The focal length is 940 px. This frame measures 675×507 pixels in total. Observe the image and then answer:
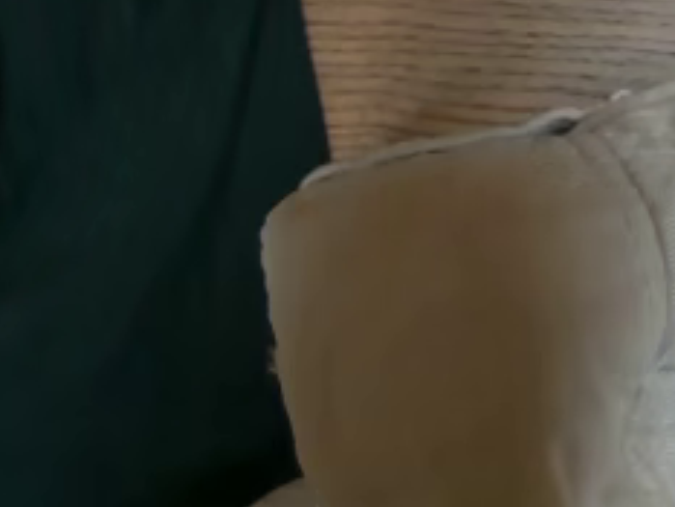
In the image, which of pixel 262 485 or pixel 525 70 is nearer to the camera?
pixel 525 70

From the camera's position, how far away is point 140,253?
30.6 centimetres

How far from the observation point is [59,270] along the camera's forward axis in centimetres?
31.0

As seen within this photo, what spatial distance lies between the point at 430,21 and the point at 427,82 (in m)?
0.018

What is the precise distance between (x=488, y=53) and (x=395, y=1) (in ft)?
0.106

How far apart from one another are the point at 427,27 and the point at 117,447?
16.4 centimetres

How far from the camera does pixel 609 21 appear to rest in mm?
281

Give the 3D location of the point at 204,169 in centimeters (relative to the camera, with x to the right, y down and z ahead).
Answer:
(-3.8, -2.5, 30.1)

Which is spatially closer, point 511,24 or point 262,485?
point 511,24

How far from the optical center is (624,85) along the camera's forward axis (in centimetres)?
28.0

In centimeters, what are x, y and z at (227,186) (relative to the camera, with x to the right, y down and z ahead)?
(-3.2, -2.0, 30.2)

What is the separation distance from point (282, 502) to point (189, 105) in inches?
5.05

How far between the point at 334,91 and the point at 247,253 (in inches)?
2.24

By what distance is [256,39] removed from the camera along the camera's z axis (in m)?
0.299

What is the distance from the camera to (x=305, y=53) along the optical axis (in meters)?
0.303

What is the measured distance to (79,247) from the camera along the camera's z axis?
308mm

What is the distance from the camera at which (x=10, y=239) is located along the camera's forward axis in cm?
31.2

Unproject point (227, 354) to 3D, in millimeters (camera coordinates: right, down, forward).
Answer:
(-33, 32, 307)

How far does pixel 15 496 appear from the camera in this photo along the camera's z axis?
320mm

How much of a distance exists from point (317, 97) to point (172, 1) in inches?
1.90
